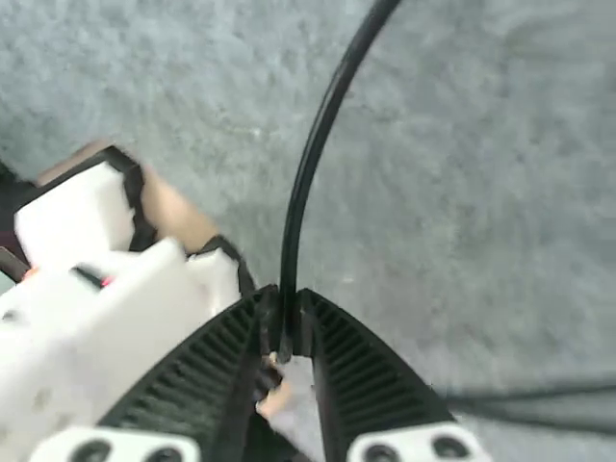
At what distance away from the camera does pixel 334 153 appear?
0.130m

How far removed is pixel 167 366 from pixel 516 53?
104 mm

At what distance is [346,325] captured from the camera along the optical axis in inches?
4.31

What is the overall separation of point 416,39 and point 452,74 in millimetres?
12

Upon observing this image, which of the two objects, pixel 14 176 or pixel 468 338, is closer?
pixel 468 338

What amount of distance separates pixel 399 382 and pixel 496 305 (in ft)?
0.195

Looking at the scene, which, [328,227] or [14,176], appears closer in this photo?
[328,227]

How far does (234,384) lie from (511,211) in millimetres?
85

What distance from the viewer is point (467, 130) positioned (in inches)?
4.43

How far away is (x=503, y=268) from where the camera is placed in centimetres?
12.9

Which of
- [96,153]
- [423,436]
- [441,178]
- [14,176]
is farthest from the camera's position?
[14,176]

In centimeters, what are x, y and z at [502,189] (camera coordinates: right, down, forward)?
(5.0, -1.1, 11.7)

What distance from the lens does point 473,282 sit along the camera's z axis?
0.135 metres

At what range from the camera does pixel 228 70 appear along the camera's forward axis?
0.424 feet

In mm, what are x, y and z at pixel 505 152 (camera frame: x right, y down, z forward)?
(48, -20, 112)

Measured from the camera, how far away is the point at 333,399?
0.290 feet

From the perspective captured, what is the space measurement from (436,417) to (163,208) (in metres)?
0.130

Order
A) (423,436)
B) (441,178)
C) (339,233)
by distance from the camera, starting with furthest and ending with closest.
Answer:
1. (339,233)
2. (441,178)
3. (423,436)

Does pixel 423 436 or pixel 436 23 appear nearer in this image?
pixel 423 436

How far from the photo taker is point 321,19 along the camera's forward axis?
111 mm

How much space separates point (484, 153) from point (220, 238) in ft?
0.328

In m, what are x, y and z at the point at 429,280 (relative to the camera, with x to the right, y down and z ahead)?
(0.036, 0.016, 0.141)

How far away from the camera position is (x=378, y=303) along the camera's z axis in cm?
15.3
